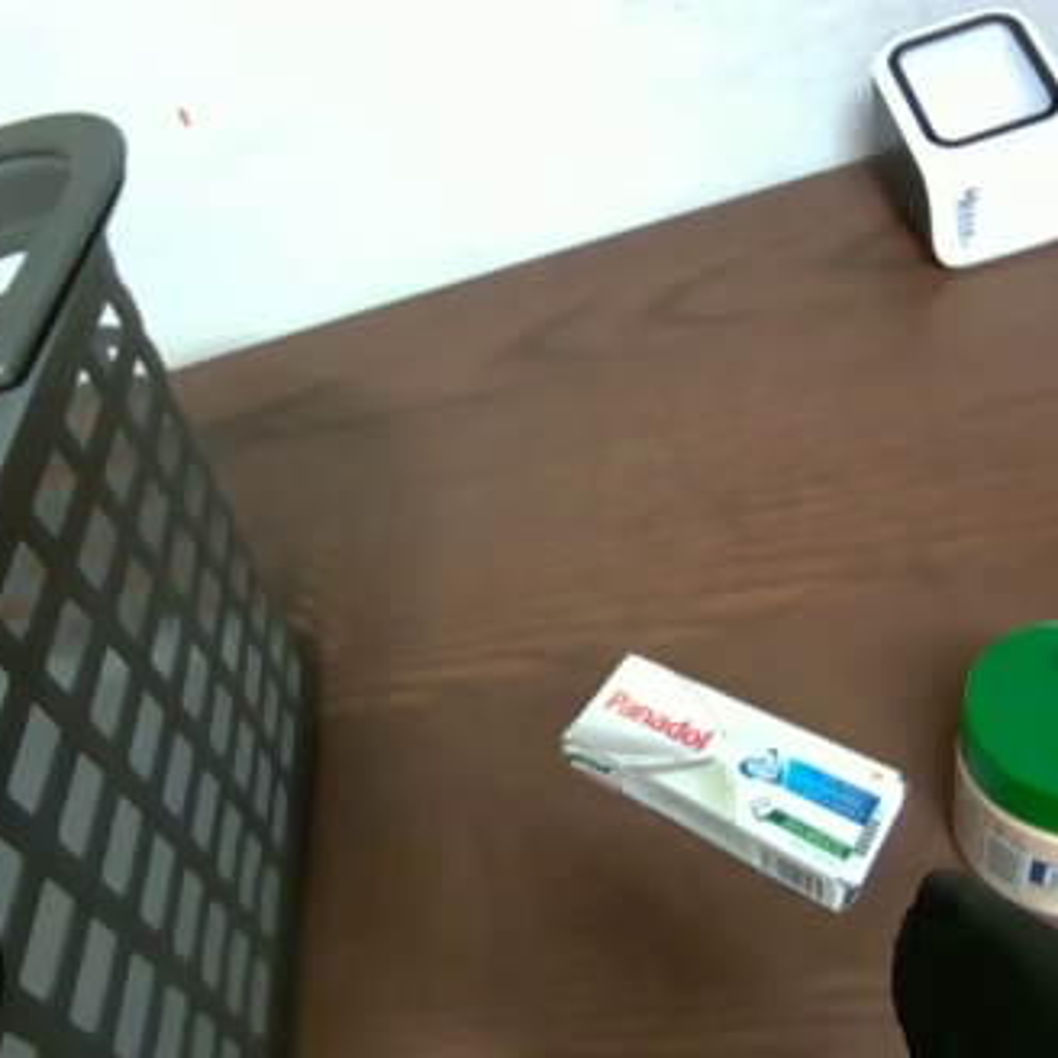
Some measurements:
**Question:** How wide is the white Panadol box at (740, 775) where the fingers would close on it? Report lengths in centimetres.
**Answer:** approx. 5.0 centimetres

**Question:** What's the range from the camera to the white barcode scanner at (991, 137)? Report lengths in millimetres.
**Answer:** approx. 543 millimetres

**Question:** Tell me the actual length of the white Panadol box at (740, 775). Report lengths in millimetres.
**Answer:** approx. 121 millimetres

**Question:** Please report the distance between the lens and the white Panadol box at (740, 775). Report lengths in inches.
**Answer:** approx. 15.3 inches

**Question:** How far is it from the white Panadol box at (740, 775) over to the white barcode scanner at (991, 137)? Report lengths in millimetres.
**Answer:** approx. 380 millimetres

